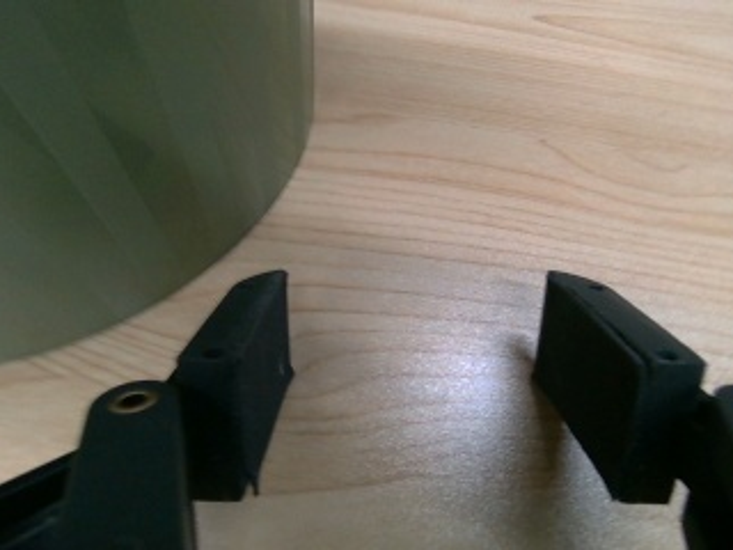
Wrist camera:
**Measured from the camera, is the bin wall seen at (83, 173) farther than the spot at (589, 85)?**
No

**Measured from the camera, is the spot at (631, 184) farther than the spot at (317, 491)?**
Yes

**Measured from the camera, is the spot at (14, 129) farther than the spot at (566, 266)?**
No

